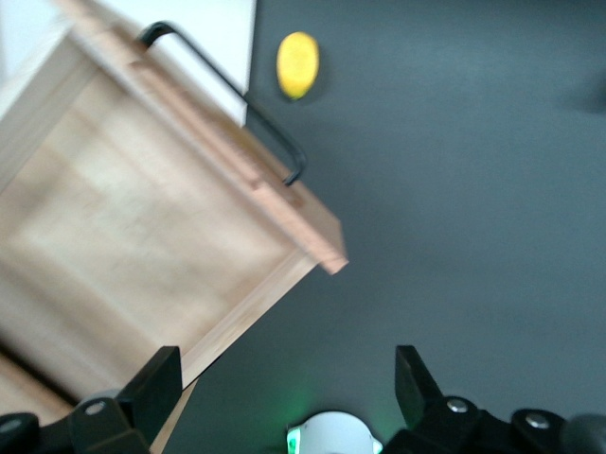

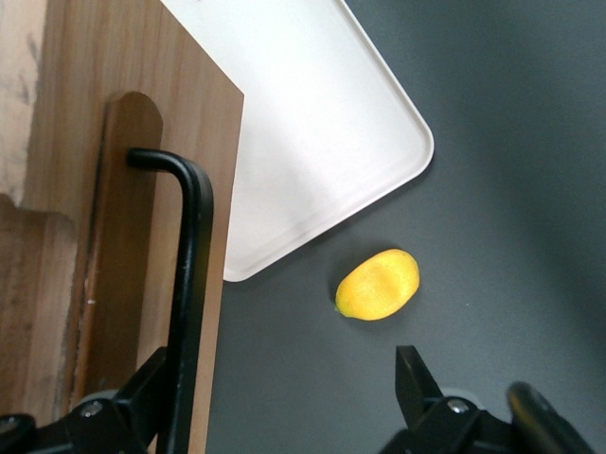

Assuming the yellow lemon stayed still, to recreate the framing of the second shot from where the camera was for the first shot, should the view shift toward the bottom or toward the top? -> toward the top
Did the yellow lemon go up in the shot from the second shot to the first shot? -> yes
